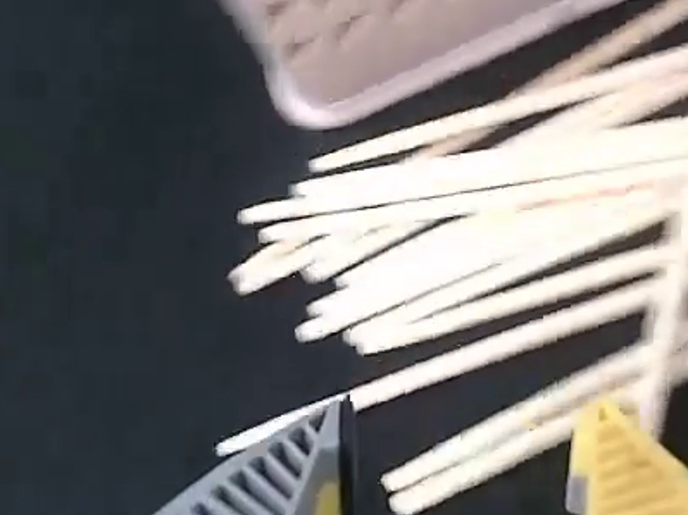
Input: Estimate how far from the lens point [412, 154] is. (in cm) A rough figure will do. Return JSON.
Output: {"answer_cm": 22}
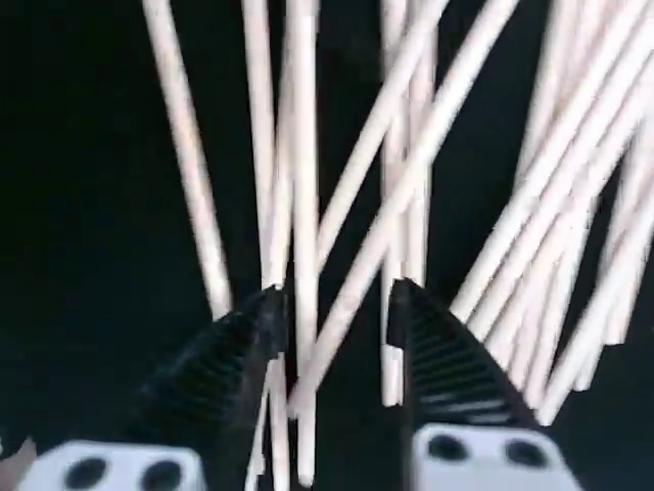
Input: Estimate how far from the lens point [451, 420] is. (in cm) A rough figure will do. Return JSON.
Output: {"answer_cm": 8}
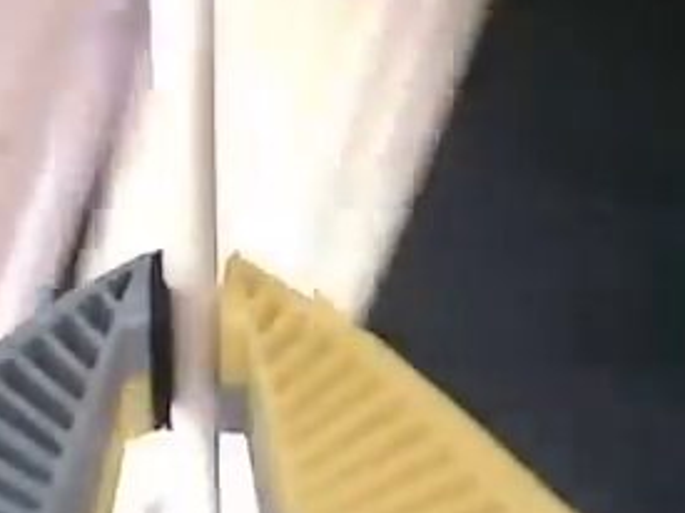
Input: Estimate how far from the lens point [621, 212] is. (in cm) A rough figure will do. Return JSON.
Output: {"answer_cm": 21}
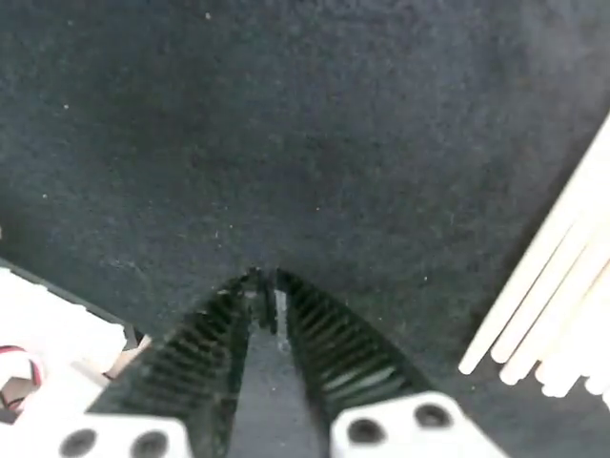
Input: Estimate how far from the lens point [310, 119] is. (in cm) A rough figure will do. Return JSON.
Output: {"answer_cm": 11}
